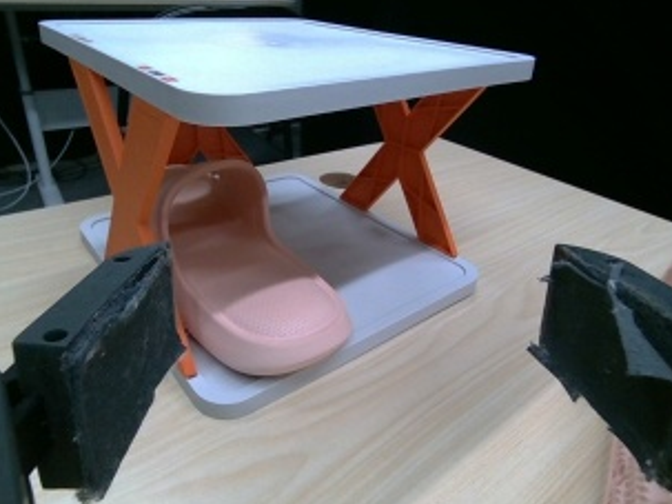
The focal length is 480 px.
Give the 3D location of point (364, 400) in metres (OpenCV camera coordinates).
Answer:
(0.017, 0.086, 0.281)

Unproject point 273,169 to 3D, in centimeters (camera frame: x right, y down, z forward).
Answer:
(-7.6, -10.0, 58.5)

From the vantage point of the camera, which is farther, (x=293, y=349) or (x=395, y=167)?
(x=395, y=167)

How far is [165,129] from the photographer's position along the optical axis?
0.668ft

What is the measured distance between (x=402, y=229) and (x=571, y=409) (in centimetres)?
20.8

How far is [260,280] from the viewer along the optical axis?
0.993 ft

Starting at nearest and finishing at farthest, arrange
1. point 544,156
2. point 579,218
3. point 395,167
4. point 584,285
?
point 584,285 → point 395,167 → point 579,218 → point 544,156

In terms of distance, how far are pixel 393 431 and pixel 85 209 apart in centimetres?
36.1

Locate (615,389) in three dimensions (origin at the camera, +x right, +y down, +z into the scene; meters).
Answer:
(0.046, 0.023, 0.080)

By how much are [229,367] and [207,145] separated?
260mm

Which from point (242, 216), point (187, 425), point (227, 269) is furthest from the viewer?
point (242, 216)

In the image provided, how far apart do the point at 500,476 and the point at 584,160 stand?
881mm

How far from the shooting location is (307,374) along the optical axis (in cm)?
28.5

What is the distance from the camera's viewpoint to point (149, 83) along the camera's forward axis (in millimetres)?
198

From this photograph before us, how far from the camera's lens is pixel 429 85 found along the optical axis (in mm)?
245

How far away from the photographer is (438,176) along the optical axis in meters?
0.608

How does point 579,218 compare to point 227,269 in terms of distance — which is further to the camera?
point 579,218

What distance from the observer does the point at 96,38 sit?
0.273 metres

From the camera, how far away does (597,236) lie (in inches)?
19.49

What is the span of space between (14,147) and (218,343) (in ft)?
6.906

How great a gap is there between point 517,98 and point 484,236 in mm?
768

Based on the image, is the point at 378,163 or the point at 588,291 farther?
the point at 378,163

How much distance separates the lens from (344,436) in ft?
0.848
